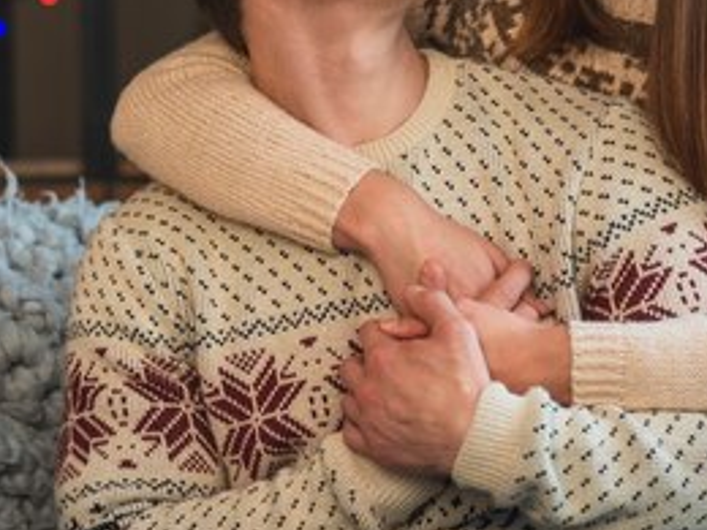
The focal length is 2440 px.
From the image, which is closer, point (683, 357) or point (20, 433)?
point (683, 357)

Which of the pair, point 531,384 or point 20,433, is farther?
point 20,433

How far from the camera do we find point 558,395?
1.77 m

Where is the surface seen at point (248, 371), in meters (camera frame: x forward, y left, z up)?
(1.88, 0.08, -0.08)

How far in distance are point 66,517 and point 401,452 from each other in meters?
0.28

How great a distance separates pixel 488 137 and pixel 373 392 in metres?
0.30

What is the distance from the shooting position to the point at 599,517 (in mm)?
1723

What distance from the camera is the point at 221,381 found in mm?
1879

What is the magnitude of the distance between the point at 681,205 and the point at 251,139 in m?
0.33

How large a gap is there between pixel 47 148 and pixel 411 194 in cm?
256

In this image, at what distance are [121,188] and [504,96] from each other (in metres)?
1.63

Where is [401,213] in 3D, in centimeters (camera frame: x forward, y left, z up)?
(183, -4, 4)

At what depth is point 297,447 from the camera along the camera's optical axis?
6.17 feet

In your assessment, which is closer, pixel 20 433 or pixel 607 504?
pixel 607 504

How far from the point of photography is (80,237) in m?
2.23

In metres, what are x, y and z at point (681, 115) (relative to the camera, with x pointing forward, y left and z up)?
(1.88, -0.25, 0.11)

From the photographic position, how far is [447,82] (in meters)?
2.01

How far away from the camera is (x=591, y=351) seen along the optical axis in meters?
1.76

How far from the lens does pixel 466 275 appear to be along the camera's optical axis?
1819 millimetres

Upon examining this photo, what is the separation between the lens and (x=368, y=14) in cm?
197

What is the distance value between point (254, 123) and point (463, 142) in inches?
6.8
